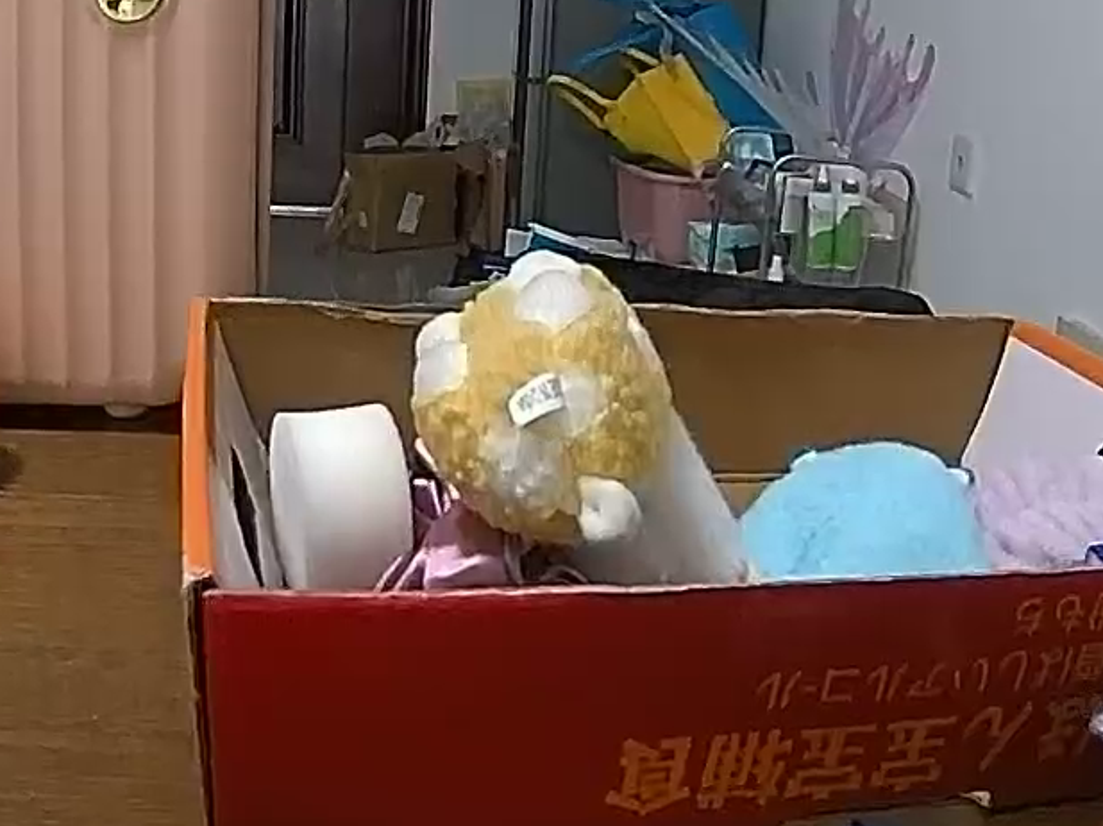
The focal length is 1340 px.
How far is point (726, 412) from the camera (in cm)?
50.1
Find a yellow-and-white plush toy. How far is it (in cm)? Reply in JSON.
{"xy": [551, 422], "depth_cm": 28.3}
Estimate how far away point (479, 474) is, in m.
0.294
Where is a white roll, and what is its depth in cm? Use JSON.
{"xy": [342, 503], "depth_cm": 36.1}
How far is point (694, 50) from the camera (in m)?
2.548
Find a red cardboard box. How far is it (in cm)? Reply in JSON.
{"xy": [490, 721], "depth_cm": 27.1}
